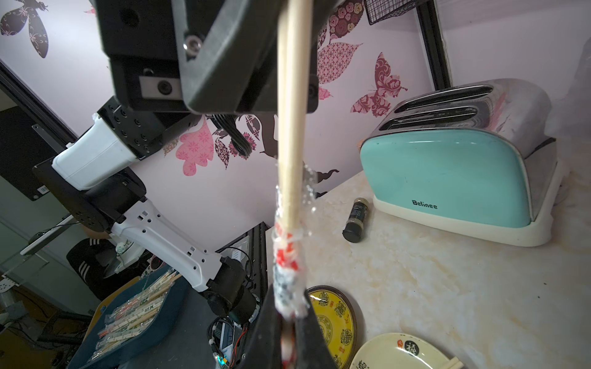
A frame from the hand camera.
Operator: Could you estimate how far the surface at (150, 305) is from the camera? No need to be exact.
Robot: 63cm.
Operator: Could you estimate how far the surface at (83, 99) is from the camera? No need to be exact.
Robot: 56cm.
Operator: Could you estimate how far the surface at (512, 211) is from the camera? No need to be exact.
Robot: 29cm.
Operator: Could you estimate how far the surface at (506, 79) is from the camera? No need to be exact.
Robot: 32cm.
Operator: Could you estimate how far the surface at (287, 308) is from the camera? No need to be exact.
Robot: 7cm.
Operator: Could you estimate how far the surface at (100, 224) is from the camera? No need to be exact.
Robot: 33cm.
